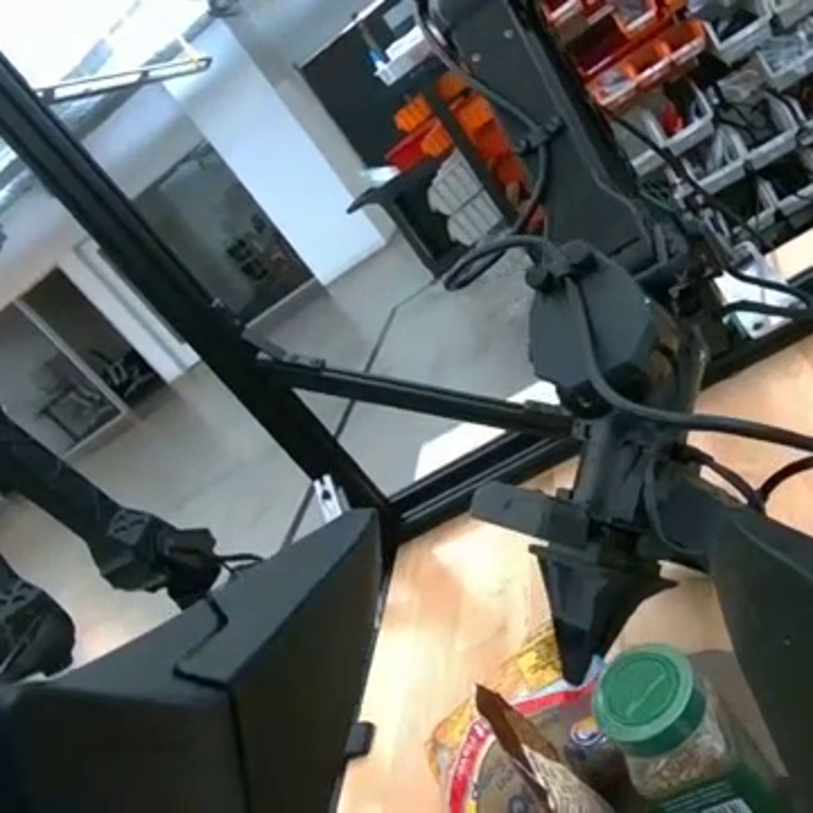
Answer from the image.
How far apart are the fingertips and the green-lidded jar at 658,714, in cm?
20 centimeters

